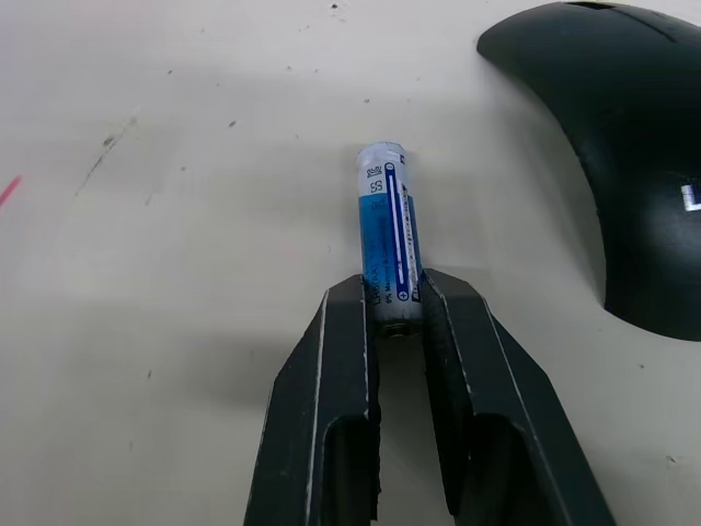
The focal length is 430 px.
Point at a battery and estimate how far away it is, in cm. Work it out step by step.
Pixel: (388, 216)
Opposite edges: (362, 240), (416, 237)
Apparent size = sqrt((416 - 362)**2 + (240 - 237)**2) = 54 px
Physical size ~ 1.3 cm
Depth = focal length * physical size / apparent size = 430 * 1.3 / 54 = 10.4 cm
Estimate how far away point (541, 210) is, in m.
0.114
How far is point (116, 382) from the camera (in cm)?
9.5
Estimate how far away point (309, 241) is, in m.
0.111
